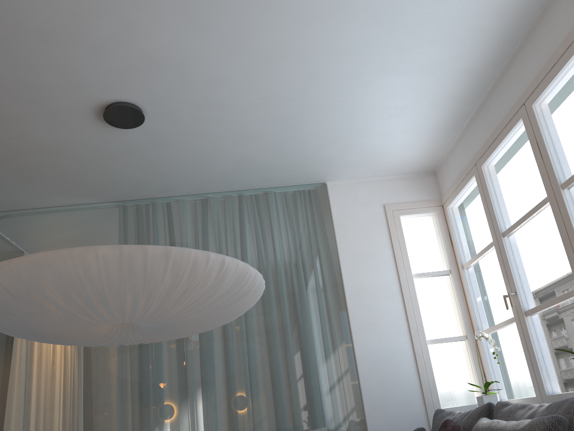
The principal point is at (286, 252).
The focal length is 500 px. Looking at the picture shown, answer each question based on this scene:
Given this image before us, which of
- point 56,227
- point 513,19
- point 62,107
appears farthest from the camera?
point 56,227

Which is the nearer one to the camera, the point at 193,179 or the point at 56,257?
the point at 56,257

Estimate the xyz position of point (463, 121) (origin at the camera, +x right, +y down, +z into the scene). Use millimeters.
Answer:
(1269, -941, 3556)

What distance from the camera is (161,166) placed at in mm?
3633

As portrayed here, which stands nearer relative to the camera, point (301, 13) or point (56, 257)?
point (56, 257)

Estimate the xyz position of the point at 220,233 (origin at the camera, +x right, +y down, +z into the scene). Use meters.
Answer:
(-0.54, -0.16, 4.00)

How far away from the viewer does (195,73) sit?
2.75 metres

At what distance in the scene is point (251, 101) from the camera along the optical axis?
3048 mm

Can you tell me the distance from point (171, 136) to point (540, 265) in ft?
86.4

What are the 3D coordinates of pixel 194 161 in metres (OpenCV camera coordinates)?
(-0.67, -0.66, 3.62)

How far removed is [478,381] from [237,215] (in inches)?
88.8

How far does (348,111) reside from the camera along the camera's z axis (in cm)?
327

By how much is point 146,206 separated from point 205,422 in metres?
1.76

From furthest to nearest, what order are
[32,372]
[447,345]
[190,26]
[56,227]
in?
[447,345] > [56,227] > [32,372] > [190,26]

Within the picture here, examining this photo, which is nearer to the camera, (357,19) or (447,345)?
(357,19)

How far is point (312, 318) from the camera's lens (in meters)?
3.79

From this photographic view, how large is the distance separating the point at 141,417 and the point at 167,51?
2425mm

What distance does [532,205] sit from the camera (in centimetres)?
2573

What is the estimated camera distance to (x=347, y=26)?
8.39 ft

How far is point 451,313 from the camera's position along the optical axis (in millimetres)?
30519

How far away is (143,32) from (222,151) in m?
1.19

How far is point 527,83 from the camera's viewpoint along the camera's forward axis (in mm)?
2827

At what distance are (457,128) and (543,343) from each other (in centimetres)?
3356
